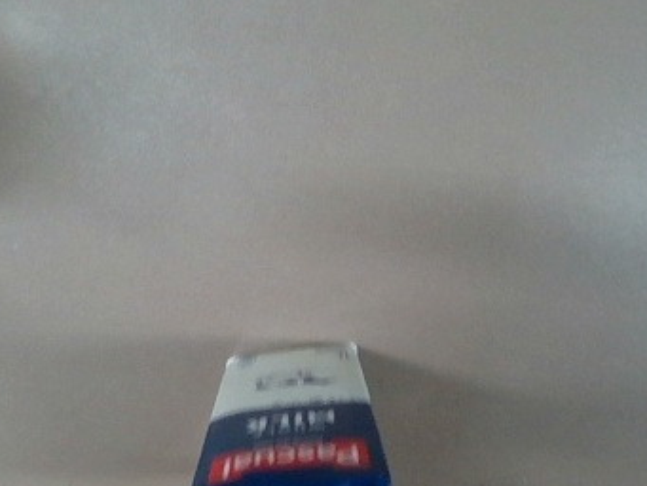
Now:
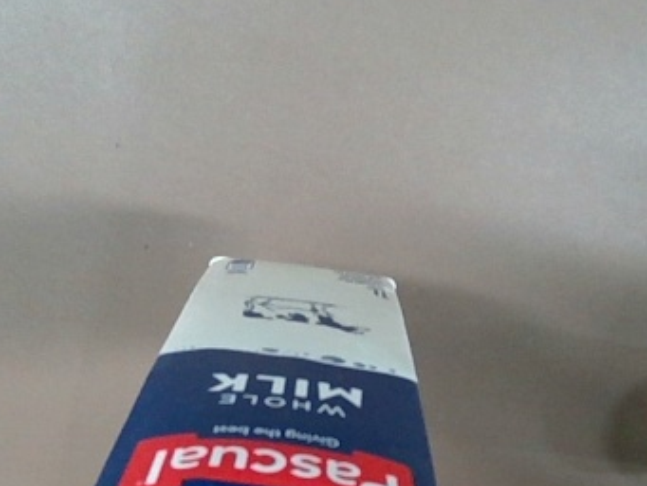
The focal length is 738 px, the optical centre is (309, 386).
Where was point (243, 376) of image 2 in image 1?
moved
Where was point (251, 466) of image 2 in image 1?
moved
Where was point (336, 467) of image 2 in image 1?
moved
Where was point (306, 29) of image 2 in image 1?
[639, 283]
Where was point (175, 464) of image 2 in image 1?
moved
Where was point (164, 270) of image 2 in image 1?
out of view
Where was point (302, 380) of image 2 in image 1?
moved
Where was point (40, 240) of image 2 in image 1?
out of view
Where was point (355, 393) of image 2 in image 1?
moved
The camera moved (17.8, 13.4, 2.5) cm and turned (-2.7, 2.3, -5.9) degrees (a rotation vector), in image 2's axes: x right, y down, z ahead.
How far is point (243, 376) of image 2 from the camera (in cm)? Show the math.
Same point in image 1: it moved, so can't triangulate
Depth by eye ≈ 17.4 cm
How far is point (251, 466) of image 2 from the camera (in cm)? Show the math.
Same point in image 1: it moved, so can't triangulate
Depth by eye ≈ 13.8 cm
